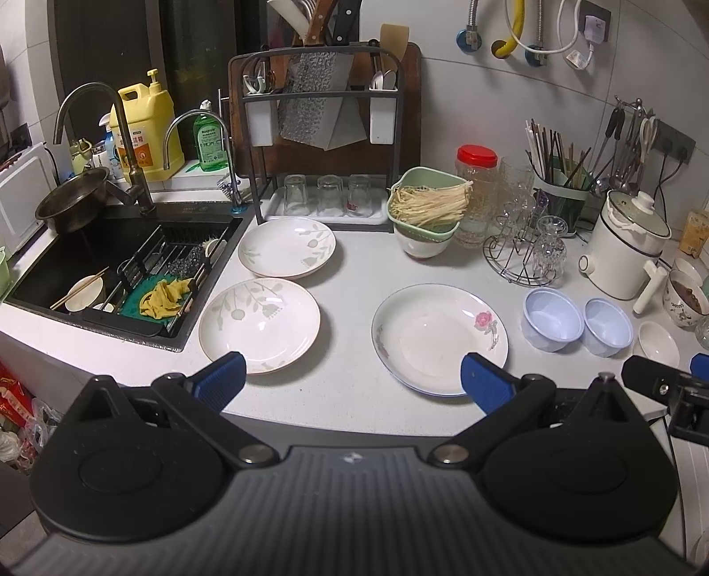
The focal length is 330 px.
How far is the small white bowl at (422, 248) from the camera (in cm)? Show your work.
True size ≈ 8.8 cm
Edges: (397, 240), (444, 250)
Apparent size = sqrt((444 - 397)^2 + (250 - 240)^2) = 48 px
Distance = focal length * true size / apparent size = 330 * 8.8 / 48 = 60.5 cm
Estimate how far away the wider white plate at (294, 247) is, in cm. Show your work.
True size ≈ 18.6 cm
Edges: (238, 247), (334, 247)
Apparent size = 334 - 238 = 96 px
Distance = focal length * true size / apparent size = 330 * 18.6 / 96 = 63.9 cm
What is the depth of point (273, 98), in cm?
51.1
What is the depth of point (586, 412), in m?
0.067
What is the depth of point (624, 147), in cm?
55.5
